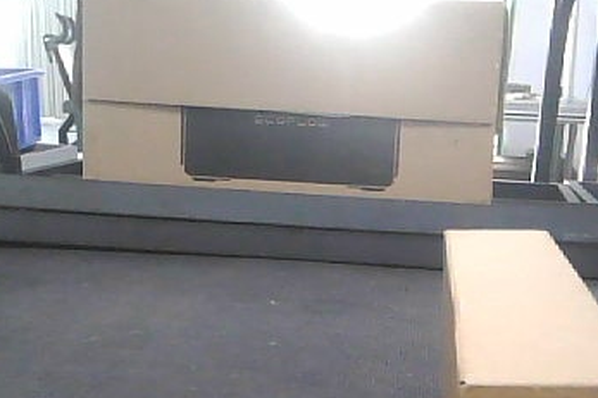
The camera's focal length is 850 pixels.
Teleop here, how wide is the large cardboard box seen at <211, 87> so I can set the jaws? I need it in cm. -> 19.3 centimeters
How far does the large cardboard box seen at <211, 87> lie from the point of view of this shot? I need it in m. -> 0.945 meters
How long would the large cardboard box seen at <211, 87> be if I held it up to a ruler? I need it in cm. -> 45.7 centimeters
